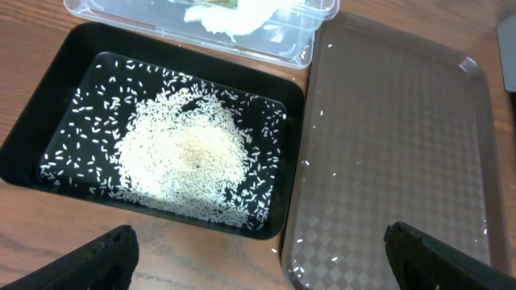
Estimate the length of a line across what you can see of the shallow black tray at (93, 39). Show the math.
True span ≈ 28.3 cm
Opposite edges: (32, 98), (296, 158)
Span in the image = √((296 − 32)² + (158 − 98)²) = 271 px
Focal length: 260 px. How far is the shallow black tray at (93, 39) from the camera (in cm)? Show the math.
Depth = focal length × true span ÷ span in the image = 260 × 28.3 ÷ 271 = 27.2 cm
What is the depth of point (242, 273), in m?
0.283
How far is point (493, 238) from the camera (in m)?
0.350
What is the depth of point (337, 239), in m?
0.311
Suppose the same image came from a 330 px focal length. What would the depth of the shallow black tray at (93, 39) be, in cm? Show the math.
Depth = focal length × true span ÷ span in the image = 330 × 28.3 ÷ 271 = 34.5 cm
